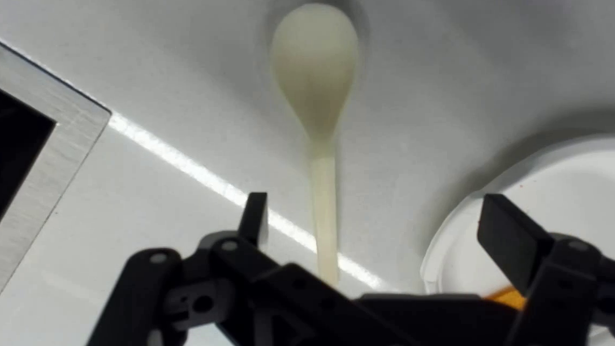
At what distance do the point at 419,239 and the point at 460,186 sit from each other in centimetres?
3.5

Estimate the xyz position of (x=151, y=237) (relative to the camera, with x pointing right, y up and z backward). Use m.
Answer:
(-0.078, -0.032, -0.195)

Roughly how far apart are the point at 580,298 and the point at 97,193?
0.604 ft

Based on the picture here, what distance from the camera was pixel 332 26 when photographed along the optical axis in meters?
0.153

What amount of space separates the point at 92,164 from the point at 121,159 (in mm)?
13

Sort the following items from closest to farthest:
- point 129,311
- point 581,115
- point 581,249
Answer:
1. point 129,311
2. point 581,249
3. point 581,115

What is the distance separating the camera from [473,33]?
0.168 m

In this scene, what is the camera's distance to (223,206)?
19.2 centimetres

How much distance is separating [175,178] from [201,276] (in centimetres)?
8.3

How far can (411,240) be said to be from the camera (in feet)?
0.698

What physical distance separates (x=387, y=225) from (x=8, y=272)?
19.2cm

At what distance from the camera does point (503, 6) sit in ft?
0.540

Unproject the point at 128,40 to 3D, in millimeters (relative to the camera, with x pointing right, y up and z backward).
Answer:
(-71, 53, -154)

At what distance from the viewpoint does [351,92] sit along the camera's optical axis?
6.85 inches

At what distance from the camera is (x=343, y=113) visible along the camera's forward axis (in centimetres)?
17.8

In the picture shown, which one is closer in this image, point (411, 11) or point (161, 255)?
point (161, 255)

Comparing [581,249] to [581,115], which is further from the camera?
[581,115]

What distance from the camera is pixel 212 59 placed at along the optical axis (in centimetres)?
16.1

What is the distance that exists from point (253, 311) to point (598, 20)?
0.185m

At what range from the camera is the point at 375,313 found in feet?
0.272

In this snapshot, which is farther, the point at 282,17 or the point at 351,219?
the point at 351,219

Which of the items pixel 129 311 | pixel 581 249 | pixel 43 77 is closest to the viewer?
pixel 129 311

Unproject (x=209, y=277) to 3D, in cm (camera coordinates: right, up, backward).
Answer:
(-2.8, -3.0, -11.1)
